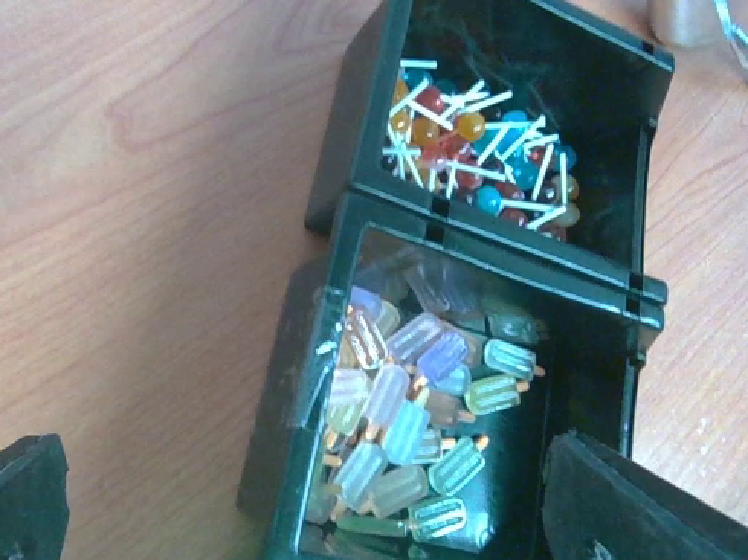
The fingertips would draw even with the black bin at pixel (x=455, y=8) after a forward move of 210 millimetres.
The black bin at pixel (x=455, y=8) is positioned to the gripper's right.
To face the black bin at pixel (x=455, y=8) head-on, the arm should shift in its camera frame up.
